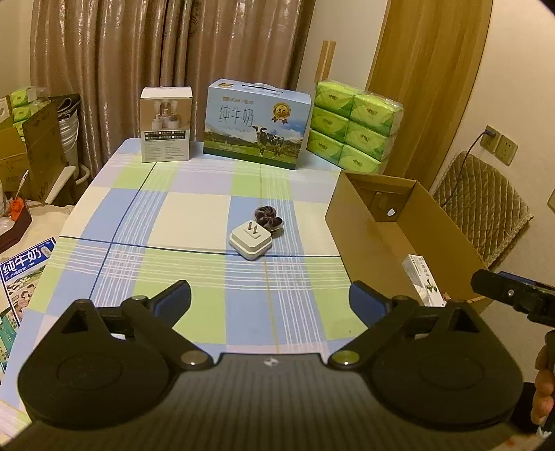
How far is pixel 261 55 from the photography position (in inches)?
50.65

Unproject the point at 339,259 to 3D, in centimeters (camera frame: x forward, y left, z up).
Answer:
(48.5, -13.3, -7.6)

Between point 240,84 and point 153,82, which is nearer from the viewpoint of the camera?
point 240,84

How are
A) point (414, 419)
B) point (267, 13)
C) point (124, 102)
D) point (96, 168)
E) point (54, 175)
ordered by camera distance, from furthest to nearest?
1. point (96, 168)
2. point (124, 102)
3. point (267, 13)
4. point (54, 175)
5. point (414, 419)

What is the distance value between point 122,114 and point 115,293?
4.733ft

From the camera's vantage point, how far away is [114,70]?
112.3 cm

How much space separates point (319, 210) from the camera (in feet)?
1.959

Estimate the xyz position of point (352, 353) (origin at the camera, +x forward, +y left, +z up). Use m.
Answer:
(0.060, -0.022, -0.036)

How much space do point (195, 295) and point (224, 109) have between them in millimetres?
475

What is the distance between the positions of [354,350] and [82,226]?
1.741ft

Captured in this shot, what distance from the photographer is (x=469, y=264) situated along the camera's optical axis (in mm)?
371

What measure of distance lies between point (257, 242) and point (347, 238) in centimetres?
16.5

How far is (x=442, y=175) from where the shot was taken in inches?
36.85

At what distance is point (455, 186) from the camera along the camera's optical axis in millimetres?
807

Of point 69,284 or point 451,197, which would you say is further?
point 451,197

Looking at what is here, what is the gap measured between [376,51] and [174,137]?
64.8 cm

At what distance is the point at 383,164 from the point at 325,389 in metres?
0.785

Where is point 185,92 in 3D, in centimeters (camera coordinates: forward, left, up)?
(56.9, 21.4, 32.0)

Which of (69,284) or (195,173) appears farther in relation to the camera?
(195,173)

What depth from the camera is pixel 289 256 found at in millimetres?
471

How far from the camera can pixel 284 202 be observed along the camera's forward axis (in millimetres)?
597

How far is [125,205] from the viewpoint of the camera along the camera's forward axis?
48.8cm

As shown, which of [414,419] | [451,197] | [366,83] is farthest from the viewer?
[451,197]
